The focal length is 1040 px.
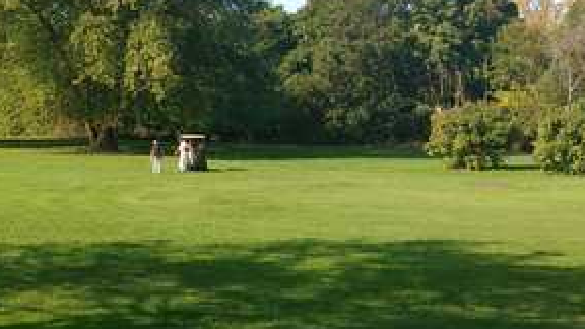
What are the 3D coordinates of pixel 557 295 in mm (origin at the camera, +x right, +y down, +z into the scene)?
(3055, 1524, 12462)

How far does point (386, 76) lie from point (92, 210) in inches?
2392

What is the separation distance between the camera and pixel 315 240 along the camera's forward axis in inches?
675

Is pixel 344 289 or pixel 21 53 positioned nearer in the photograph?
pixel 344 289

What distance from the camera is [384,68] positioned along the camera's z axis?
265 ft

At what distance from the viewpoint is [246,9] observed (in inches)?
2243

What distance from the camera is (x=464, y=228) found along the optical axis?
19.8 m

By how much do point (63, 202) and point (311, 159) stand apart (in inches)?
1117

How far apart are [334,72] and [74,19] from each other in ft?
90.2

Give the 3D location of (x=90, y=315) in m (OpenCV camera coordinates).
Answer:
(-2.02, 1.52, 10.28)

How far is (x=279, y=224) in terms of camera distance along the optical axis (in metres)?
19.6

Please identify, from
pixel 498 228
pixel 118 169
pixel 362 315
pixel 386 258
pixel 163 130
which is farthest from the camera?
pixel 163 130

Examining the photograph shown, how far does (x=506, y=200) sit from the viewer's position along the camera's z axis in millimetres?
27530

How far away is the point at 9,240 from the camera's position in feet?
52.4

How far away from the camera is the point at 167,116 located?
2088 inches

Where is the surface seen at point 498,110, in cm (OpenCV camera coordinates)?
(866, -227, 4536)

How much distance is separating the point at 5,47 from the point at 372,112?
33123 mm

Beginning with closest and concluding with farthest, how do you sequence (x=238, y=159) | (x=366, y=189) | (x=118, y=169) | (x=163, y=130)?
(x=366, y=189)
(x=118, y=169)
(x=238, y=159)
(x=163, y=130)

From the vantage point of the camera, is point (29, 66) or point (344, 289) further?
point (29, 66)

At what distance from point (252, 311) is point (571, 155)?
33.6 metres

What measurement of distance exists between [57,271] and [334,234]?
6.22 metres

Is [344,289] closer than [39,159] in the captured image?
Yes

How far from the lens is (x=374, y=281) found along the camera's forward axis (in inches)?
514
